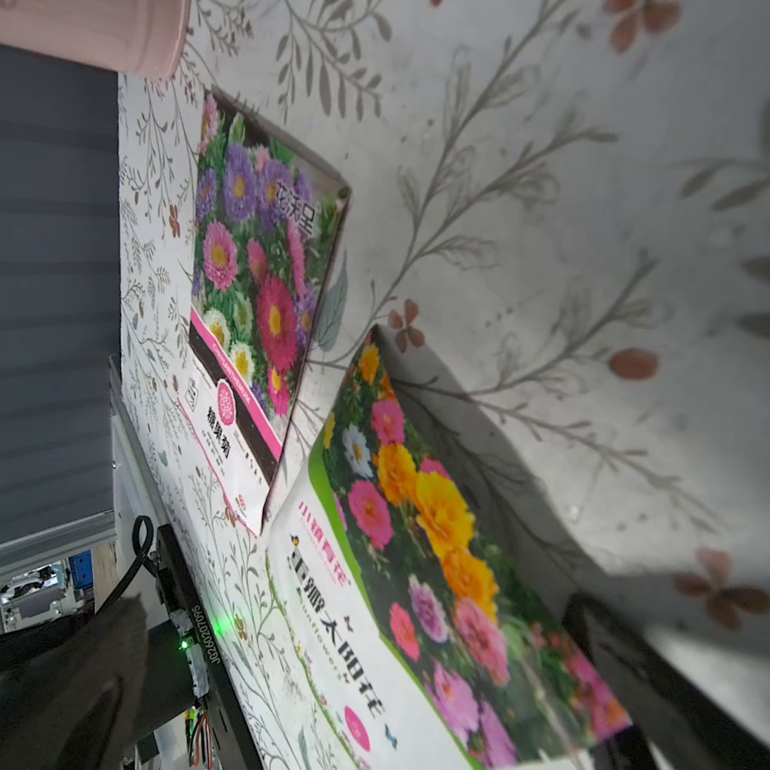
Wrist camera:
Q: Where do I need to move, side to side and up and down, to be pointing at the mixed-flower packet at pixel (271, 196) in centimeters?
A: 3.5 cm to the left and 7.2 cm up to line up with the mixed-flower packet at pixel (271, 196).
Q: The pink cup — how much sideways and how much up or down to line up in centimeters?
A: 10.9 cm to the left and 13.0 cm up to line up with the pink cup.
Q: What's the approach-axis offset to the pink cup from the fingertips in centimeters?
A: Looks like 17.7 cm.
Q: After a 20 cm push forward along its pointing axis, is the end effector still shy of the mixed-flower packet at pixel (271, 196)?
A: no
